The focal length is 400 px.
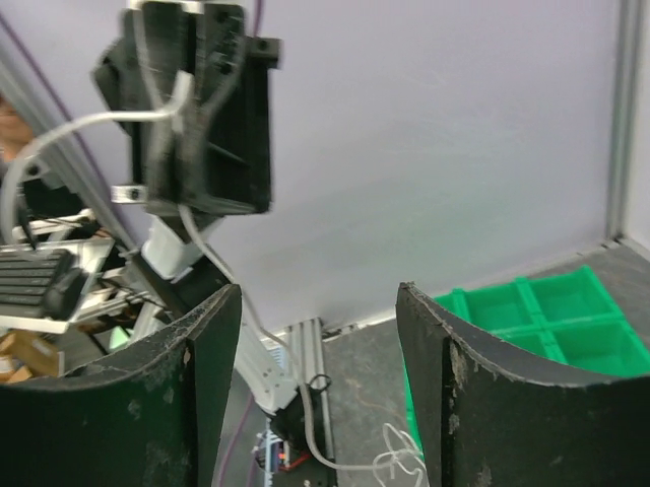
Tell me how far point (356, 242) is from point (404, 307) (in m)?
0.761

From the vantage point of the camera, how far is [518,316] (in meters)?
0.795

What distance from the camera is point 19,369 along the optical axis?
2.201m

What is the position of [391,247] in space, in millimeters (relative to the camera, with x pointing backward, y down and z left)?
(-903, 7, -155)

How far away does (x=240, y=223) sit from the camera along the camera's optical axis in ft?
2.770

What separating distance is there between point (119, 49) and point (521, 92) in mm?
717

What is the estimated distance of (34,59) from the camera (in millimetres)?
667

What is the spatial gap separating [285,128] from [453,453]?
71.6 cm

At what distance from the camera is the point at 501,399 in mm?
62

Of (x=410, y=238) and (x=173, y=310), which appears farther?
(x=410, y=238)

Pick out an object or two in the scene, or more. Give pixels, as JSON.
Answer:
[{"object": "cable", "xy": [308, 407]}]

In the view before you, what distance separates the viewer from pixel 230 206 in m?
0.183

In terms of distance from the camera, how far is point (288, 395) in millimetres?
639

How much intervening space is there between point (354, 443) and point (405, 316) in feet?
2.158

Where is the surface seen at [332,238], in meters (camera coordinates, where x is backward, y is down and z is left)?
(-0.880, -0.011, -0.021)

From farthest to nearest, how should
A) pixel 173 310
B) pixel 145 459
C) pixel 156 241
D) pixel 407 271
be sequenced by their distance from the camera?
pixel 407 271, pixel 173 310, pixel 156 241, pixel 145 459

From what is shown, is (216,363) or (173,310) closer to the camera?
(216,363)

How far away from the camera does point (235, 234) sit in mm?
859
